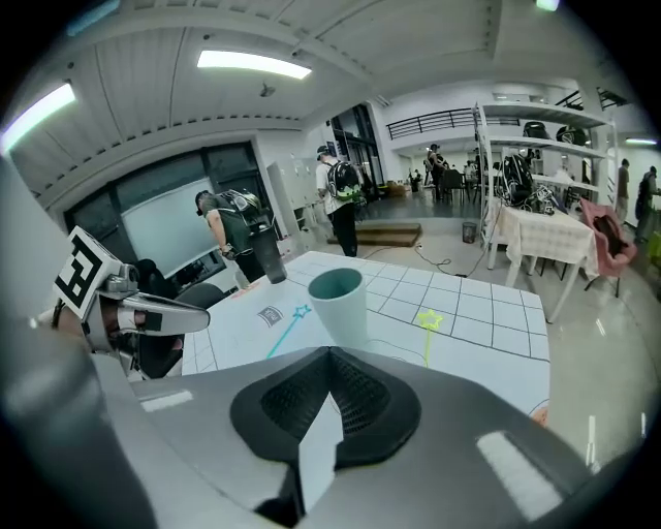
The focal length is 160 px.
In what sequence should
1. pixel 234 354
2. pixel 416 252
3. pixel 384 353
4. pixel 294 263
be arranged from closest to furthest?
pixel 384 353
pixel 234 354
pixel 294 263
pixel 416 252

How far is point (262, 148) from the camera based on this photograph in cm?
239.7

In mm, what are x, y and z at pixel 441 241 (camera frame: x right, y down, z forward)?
(1726, -428, 2100)

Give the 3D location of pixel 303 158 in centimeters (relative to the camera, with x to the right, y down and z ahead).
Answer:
(-50.8, -209.3, 258.1)

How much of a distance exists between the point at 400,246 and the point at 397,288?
2232 millimetres

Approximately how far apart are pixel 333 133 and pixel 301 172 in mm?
2089

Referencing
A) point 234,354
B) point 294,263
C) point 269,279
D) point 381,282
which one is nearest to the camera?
point 234,354

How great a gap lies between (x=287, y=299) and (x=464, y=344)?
407mm

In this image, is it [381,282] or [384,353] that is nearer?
[384,353]

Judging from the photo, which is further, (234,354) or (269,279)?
(269,279)

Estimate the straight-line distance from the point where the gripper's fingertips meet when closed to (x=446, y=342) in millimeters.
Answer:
217

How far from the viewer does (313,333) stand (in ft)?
0.961

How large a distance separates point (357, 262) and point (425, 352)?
1.130 ft

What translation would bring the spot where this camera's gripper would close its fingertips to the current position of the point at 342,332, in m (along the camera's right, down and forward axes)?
(0.025, 0.037, 0.105)

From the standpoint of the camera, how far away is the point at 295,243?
3.028 metres

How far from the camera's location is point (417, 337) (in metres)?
0.223

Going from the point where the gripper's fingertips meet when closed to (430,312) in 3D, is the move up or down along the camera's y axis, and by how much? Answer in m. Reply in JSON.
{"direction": "down", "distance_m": 0.029}

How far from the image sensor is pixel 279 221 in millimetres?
2985

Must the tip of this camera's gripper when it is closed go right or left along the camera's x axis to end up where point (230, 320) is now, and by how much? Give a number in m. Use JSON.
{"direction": "left", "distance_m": 0.280}

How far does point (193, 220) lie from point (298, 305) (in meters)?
3.038

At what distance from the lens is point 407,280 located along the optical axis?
36.0 cm

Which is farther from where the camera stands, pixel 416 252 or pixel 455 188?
pixel 455 188

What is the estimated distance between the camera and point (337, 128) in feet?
12.266

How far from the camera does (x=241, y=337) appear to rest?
0.326 m

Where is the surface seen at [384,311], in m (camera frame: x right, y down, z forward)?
(0.109, 0.085, 0.296)

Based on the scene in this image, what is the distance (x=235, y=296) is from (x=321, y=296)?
0.451 metres

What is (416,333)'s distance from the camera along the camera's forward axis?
23.1cm
